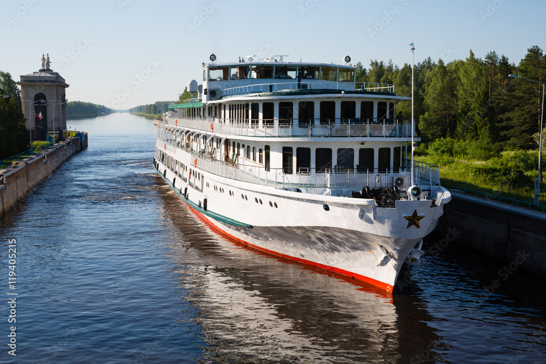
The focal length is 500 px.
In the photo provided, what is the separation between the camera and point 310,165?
2191cm

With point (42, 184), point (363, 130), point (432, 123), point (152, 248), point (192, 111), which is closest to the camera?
point (363, 130)

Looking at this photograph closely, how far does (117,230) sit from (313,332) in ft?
58.9

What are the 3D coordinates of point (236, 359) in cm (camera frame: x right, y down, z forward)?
(-110, 537, 1507)

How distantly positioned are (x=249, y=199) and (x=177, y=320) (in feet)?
23.6

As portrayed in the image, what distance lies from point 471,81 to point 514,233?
58.4 meters

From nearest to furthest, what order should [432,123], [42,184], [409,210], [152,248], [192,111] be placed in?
[409,210]
[152,248]
[192,111]
[42,184]
[432,123]

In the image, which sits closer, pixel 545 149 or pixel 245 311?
pixel 245 311

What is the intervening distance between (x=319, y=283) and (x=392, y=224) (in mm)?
4535

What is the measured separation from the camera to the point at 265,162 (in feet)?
78.3

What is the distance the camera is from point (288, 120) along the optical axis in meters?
22.8

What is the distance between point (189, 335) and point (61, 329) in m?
4.46

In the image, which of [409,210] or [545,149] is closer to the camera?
[409,210]

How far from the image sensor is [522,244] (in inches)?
920

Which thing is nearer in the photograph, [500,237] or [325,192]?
[325,192]

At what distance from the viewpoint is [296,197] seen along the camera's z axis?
2012 cm

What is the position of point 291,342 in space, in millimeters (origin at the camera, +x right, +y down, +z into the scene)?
(610, 5219, 16125)

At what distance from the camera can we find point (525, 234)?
2322cm

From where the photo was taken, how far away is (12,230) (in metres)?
30.9

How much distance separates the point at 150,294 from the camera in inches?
793

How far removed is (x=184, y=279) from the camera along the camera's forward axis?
2189cm

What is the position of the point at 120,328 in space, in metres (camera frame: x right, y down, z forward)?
(-5.26, 5.04, 17.14)

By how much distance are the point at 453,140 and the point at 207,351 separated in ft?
189
